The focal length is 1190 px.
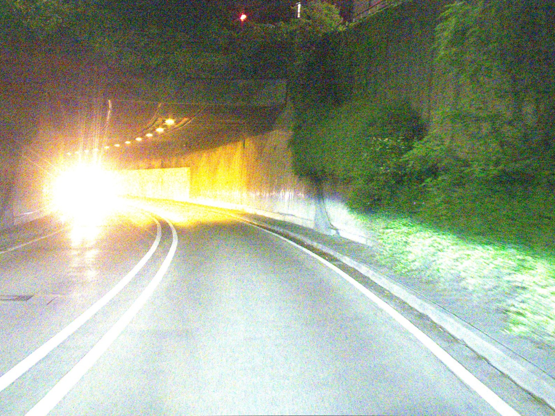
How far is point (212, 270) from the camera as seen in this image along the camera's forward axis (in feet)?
68.7

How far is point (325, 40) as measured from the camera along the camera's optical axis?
42.3 metres

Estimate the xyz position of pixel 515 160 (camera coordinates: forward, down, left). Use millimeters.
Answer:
(14567, -582, -2929)

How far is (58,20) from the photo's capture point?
42103mm

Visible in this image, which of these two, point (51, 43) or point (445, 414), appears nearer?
point (445, 414)

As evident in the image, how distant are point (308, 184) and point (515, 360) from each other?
1278 inches

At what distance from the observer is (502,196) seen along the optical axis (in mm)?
14161

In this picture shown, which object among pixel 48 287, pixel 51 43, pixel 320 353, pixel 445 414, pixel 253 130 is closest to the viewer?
pixel 445 414

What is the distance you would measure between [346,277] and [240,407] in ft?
39.7

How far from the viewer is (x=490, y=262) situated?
1314cm

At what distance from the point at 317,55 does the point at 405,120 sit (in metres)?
16.4

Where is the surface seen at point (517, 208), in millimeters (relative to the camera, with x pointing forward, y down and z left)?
(13170, 3, -2663)

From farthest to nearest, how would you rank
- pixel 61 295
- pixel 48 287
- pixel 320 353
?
pixel 48 287 → pixel 61 295 → pixel 320 353

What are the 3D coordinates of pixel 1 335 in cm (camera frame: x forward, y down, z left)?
(1151, 122, 266)

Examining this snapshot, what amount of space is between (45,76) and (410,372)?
31874 mm

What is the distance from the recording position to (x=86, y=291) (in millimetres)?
16480

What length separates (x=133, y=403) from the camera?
814 cm

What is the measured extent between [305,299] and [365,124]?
38.0 feet

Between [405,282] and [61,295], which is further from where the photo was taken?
[405,282]

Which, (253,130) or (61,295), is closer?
(61,295)

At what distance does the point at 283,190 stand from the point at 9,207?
58.6ft

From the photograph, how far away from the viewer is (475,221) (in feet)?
46.6

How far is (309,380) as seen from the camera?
929cm
